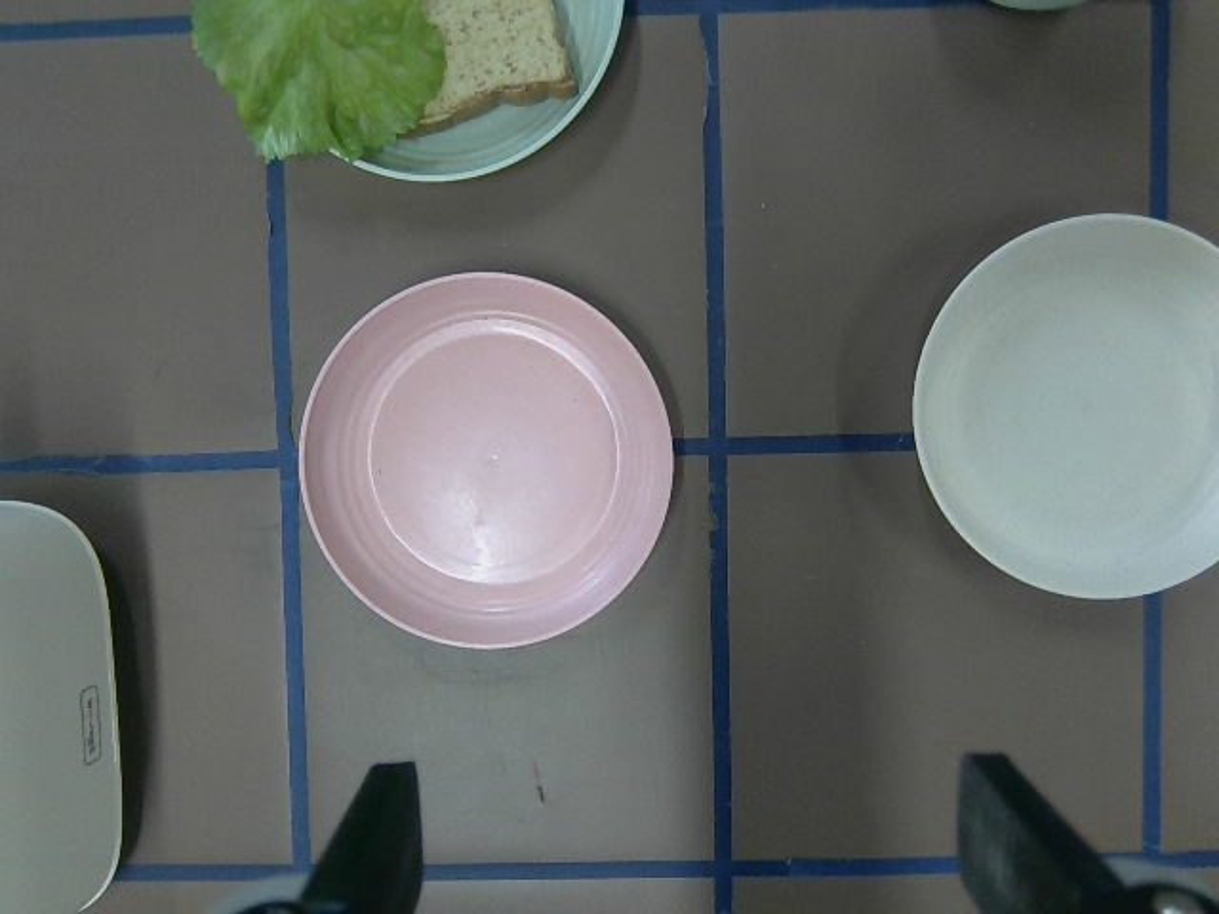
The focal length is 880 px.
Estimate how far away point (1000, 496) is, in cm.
48.4
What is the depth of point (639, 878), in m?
0.51
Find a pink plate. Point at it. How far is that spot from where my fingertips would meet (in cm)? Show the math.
Where the fingertips would meet: at (683, 777), depth ≈ 16.0 cm
Pink plate: at (486, 457), depth ≈ 49.7 cm
Forward = object depth - fingertip depth = 49.7 - 16.0 = 33.7 cm
Right of the fingertips ≈ -8.4 cm
Down from the fingertips ≈ -5.9 cm
Total distance = √(forward² + right² + down²) = √(33.7² + (-8.4)² + (-5.9)²) = 35.2 cm
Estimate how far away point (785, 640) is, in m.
0.50
